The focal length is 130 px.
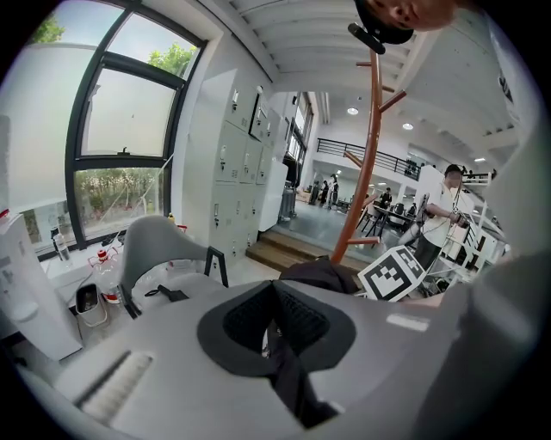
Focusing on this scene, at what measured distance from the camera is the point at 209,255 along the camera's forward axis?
69.3cm

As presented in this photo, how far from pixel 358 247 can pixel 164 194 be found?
2936 millimetres

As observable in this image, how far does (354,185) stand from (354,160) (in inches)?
228.05

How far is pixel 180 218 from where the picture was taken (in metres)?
1.140

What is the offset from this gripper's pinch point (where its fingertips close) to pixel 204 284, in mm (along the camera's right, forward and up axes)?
(-393, 534, -323)

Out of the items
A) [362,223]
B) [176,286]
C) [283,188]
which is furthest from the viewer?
[362,223]

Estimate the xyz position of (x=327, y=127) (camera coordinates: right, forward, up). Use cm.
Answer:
(244.8, 480.2, 402.0)

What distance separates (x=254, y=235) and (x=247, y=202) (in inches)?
22.73

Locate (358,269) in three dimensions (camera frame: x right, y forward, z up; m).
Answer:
(1.173, 1.508, -0.700)

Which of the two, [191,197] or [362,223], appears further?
[362,223]

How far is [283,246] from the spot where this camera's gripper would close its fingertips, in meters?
1.777

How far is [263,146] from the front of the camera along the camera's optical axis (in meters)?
1.292

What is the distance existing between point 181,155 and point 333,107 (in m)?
6.597

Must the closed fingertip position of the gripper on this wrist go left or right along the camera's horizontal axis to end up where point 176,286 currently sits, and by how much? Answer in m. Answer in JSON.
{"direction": "left", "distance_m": 0.519}

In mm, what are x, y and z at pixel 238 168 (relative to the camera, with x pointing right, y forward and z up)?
(-294, 1058, 433)

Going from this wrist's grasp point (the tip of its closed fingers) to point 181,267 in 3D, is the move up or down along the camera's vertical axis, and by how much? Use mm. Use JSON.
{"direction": "down", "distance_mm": 391}

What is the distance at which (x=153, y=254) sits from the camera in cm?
53.2

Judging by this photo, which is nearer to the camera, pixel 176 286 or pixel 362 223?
pixel 176 286

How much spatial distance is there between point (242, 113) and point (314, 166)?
5218mm

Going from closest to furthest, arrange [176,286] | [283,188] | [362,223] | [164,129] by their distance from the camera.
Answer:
[176,286] → [164,129] → [283,188] → [362,223]

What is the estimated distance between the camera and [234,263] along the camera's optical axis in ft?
4.918

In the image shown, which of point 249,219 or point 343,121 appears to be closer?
point 249,219

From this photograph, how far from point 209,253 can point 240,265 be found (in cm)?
91.1

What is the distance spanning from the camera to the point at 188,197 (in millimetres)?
1019

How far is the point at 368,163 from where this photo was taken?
282 mm

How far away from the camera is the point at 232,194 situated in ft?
3.659

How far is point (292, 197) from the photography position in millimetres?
2803
